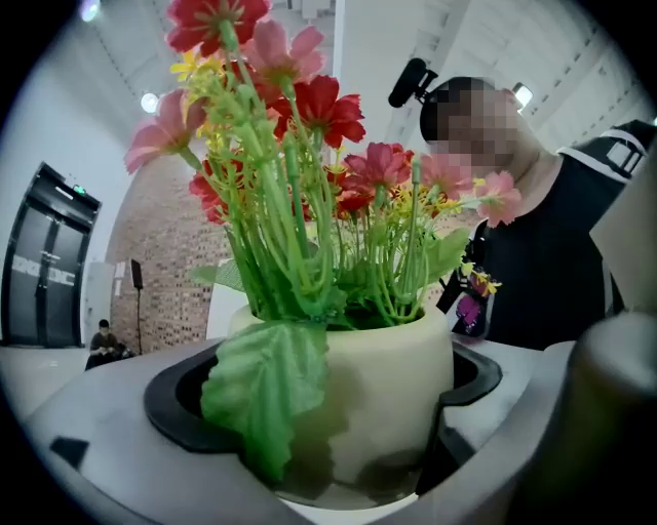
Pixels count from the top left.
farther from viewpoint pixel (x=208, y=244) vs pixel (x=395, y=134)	Pixel (x=208, y=244).
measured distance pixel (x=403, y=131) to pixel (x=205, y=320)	2.94 m.
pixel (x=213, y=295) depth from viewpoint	1.40 m.
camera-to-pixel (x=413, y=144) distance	1.24 m.
